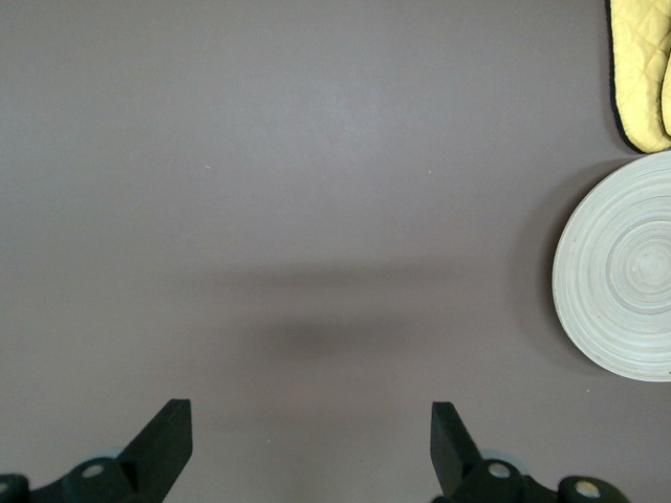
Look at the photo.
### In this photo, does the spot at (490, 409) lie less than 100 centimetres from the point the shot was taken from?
yes

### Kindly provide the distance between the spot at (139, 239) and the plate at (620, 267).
Best guess: 62.7 centimetres.

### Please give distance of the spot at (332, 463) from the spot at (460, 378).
That's roughly 22.1 centimetres.

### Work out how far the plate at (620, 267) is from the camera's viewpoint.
I'd estimate 52.6 centimetres.

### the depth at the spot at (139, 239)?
The spot at (139, 239) sits about 52.5 centimetres away.

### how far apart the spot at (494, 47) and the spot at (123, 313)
The distance is about 58.6 centimetres.

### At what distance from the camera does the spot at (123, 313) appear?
That's 54.2 centimetres.

